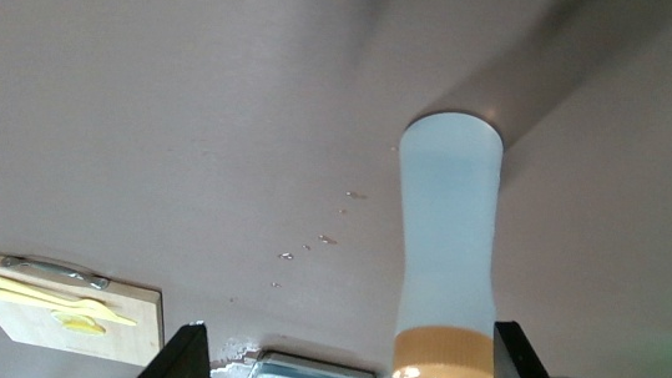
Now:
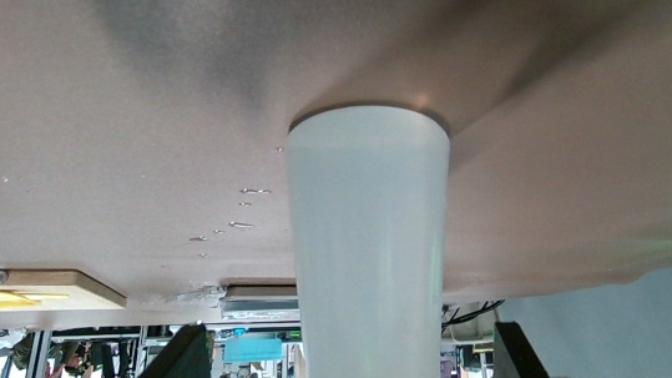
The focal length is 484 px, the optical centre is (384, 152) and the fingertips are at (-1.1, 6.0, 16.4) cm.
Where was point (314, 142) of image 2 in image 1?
[420, 142]
